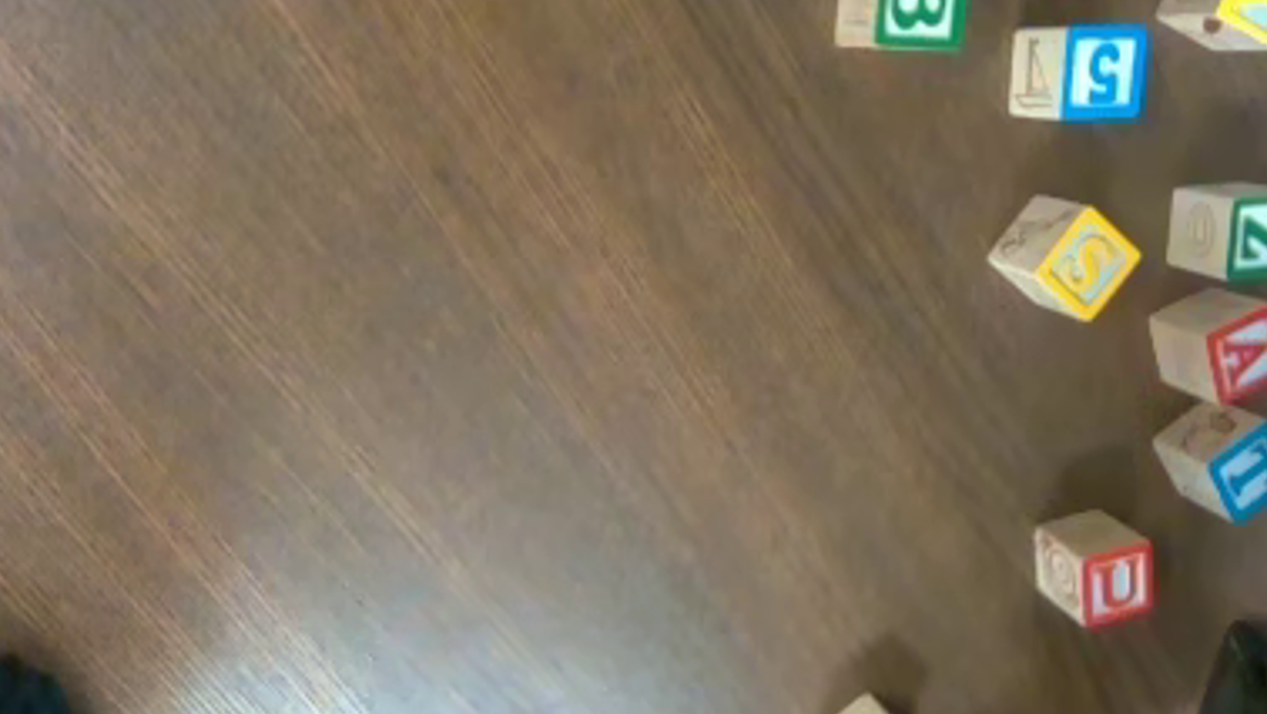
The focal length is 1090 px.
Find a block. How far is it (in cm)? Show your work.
Pixel: (1060, 256)
Opposite edges: (1019, 219), (1111, 293)
Span in pixels = √((1111 - 1019)² + (293 - 219)²) = 118 px
Physical span ≈ 4.0 cm
Depth = focal length × physical span / span in pixels = 1090 × 4.0 / 118 = 36.9 cm
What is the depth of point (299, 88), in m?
0.336
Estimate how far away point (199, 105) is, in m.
0.332
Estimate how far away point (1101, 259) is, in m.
0.374
